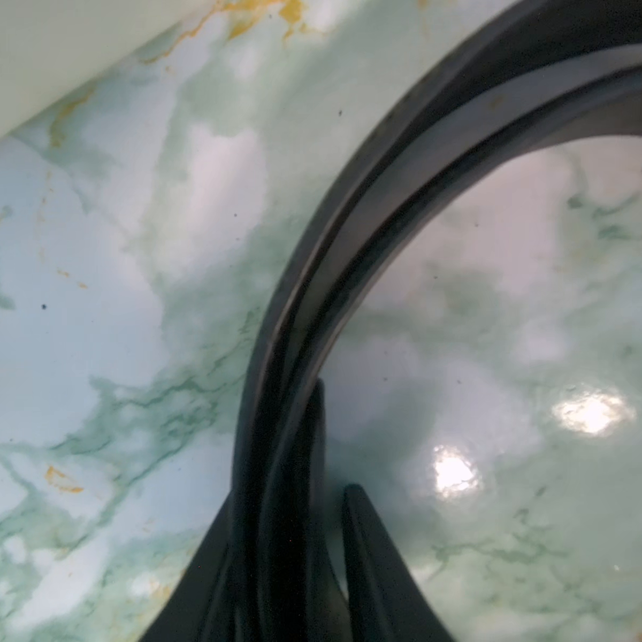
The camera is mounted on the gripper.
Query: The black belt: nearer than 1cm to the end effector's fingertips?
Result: Nope
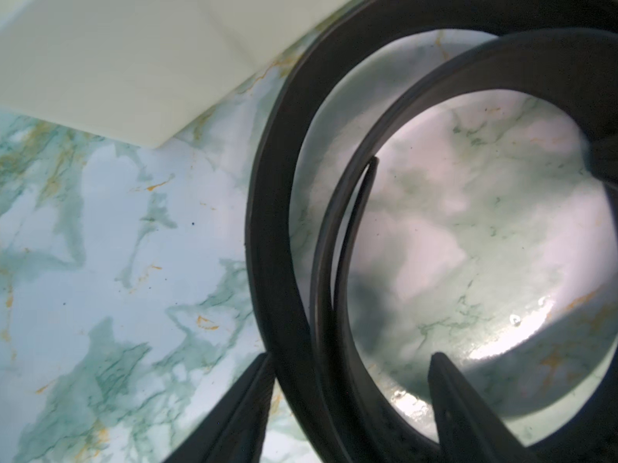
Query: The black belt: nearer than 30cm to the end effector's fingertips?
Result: Yep
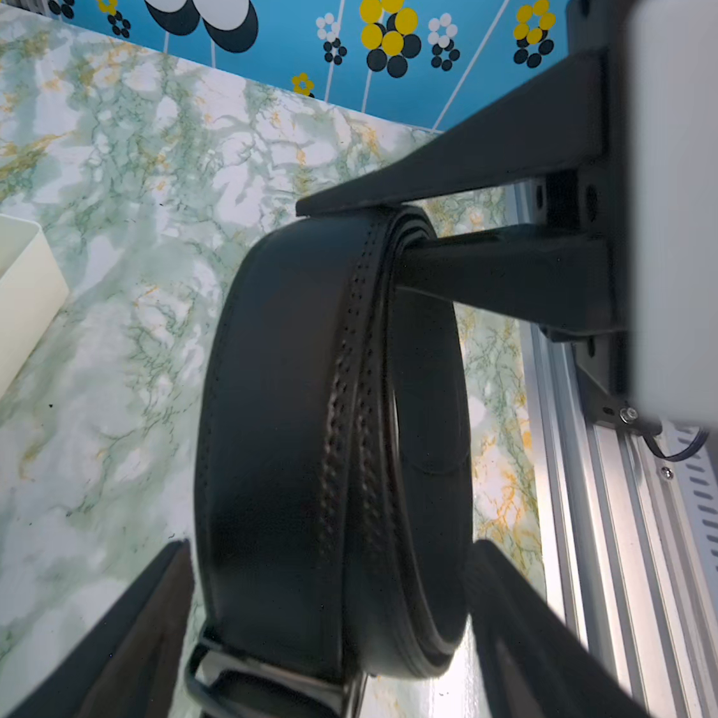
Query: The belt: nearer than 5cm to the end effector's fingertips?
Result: Yep
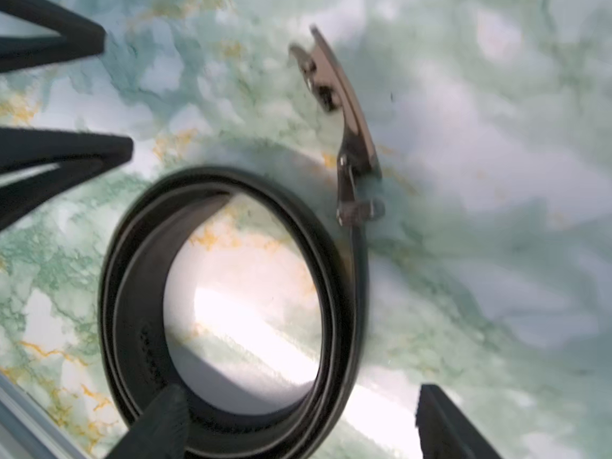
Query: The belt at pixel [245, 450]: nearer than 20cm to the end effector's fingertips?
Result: Yep
